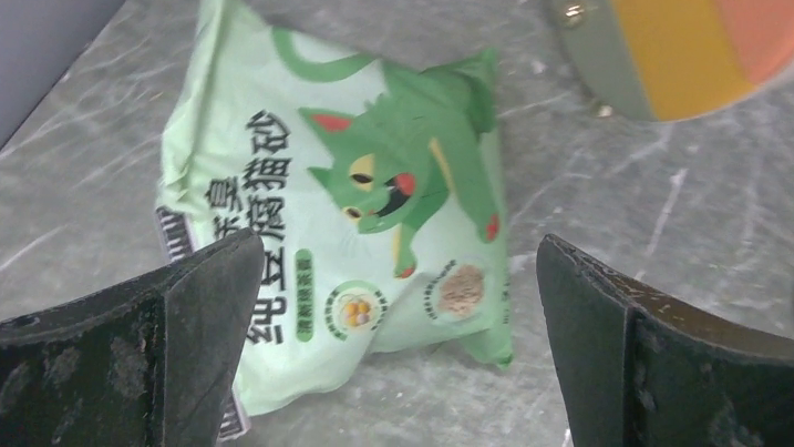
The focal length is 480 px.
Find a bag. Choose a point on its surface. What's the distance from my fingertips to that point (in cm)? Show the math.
Where the fingertips would meet: pixel (398, 240), depth ≈ 14.9 cm
Bag: pixel (330, 146), depth ≈ 30.5 cm
Forward = object depth - fingertip depth = 30.5 - 14.9 = 15.6 cm
Right of the fingertips ≈ -5.0 cm
Down from the fingertips ≈ -4.1 cm
Distance = √(forward² + right² + down²) = √(15.6² + (-5.0)² + (-4.1)²) = 16.9 cm
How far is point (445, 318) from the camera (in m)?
0.323
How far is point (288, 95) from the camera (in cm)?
30.3
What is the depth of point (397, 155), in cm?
30.5
